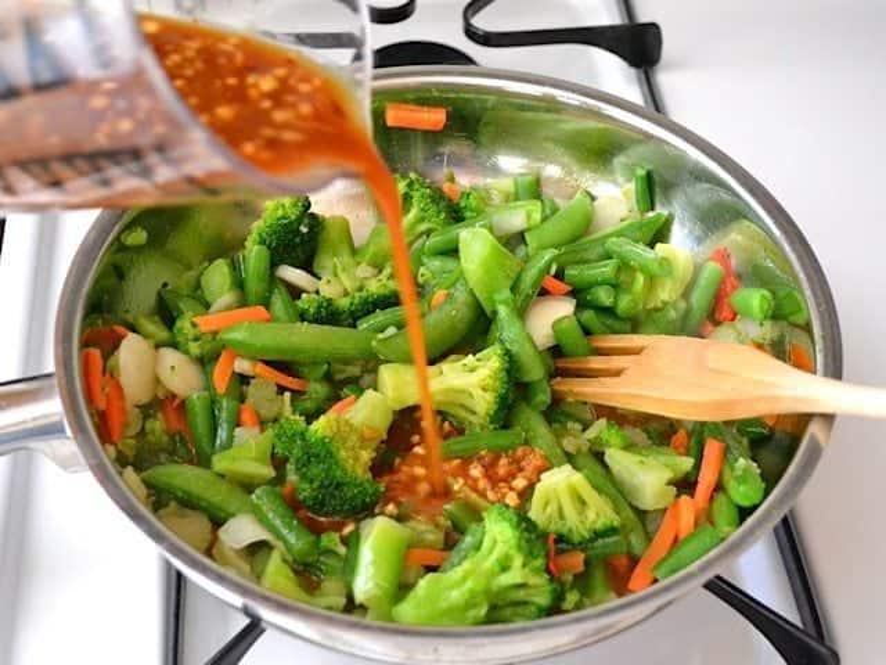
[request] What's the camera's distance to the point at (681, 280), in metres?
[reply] 0.805 metres
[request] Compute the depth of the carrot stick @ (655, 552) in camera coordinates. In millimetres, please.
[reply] 727 millimetres
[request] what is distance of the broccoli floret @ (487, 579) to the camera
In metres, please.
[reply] 0.685 metres
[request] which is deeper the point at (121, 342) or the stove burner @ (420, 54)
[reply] The stove burner @ (420, 54)
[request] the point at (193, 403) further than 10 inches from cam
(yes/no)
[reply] Yes
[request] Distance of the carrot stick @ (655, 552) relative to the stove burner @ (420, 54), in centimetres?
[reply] 29.5 centimetres
